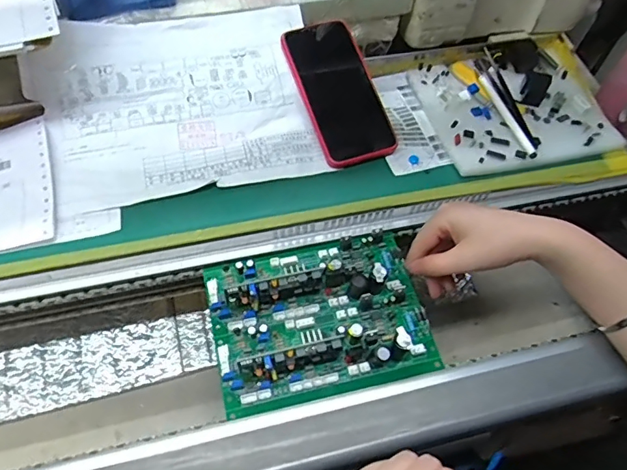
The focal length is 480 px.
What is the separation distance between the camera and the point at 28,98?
18.54 inches

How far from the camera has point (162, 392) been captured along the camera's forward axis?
480 mm

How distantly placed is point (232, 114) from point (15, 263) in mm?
242

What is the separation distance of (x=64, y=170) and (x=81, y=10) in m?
0.19

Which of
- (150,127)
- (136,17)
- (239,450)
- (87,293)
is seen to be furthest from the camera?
(136,17)

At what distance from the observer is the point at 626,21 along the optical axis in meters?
0.79

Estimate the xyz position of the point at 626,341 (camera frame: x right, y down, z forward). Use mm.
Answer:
(243, 83, 375)

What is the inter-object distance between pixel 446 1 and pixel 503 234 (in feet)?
1.16

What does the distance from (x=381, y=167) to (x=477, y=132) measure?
0.360 feet

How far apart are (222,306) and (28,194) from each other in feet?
0.70

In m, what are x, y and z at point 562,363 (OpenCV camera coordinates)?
(0.205, 0.105, 0.396)

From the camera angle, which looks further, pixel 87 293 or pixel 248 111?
pixel 248 111

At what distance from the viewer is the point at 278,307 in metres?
0.41

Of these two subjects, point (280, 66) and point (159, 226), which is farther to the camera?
point (280, 66)

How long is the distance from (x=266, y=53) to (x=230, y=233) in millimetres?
211

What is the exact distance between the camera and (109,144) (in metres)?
0.48

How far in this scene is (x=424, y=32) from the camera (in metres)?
0.63

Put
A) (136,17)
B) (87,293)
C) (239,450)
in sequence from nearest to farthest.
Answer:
(239,450) < (87,293) < (136,17)

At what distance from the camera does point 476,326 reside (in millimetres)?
531

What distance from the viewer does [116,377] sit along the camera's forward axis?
471 mm

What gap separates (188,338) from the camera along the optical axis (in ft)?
1.62

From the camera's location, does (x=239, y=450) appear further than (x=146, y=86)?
No

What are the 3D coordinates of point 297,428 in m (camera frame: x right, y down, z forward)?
(-0.012, 0.143, 0.358)
